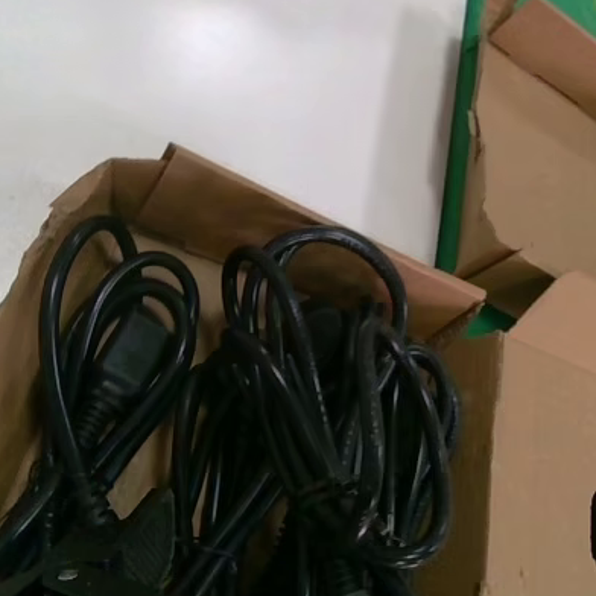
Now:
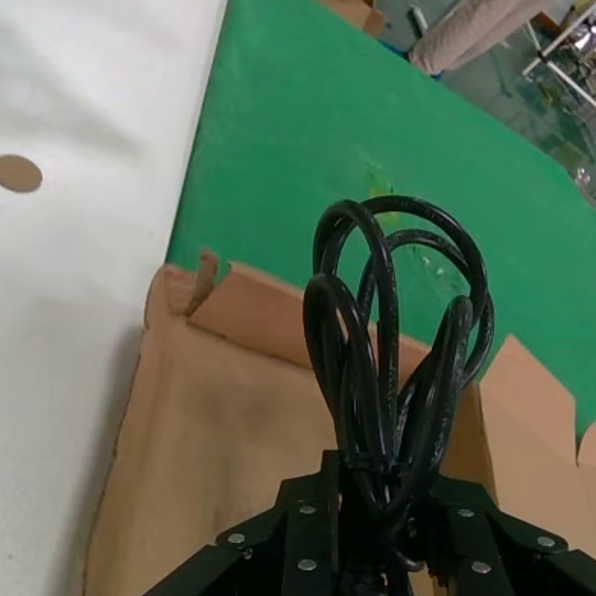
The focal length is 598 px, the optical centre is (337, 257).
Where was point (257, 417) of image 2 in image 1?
[528, 108]
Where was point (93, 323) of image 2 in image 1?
[433, 30]
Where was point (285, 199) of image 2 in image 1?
out of view
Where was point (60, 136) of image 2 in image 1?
out of view
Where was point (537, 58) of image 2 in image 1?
out of view
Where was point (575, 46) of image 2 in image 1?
out of view
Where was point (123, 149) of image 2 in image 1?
out of view
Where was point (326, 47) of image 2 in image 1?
out of view
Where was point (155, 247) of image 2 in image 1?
out of view
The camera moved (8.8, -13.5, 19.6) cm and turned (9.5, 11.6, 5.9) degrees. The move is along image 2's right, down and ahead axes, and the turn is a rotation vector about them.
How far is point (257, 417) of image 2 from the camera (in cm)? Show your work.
Match in image 1: (528, 108)
Lens distortion: small
Without the rotation = (528, 108) rotated by (-9.5, -11.6, -5.9) degrees = (387, 202)
Parallax in y = 202 - 417 = -215 px
Pixels from centre = 202 - 257 = -55 px
Depth = (focal length × move down - pixels from centre × move ahead) / parallax = (598 × (-13.5) - (-55) × 19.6) / (-215) = (-8073 - (-1078)) / (-215) = -6995 / (-215) = 32.5 cm
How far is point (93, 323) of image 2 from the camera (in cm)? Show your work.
Match in image 1: (433, 30)
Lens distortion: small
Without the rotation = (433, 30) rotated by (-9.5, -11.6, -5.9) degrees = (292, 137)
Parallax in x = 292 - 93 = 199 px
Pixels from centre = 292 - 337 = -45 px
Depth = (focal length × move right - pixels from centre × move ahead) / parallax = (598 × 8.8 - (-45) × 19.6) / 199 = (5262.4 - (-882)) / 199 = 6144.4 / 199 = 30.9 cm
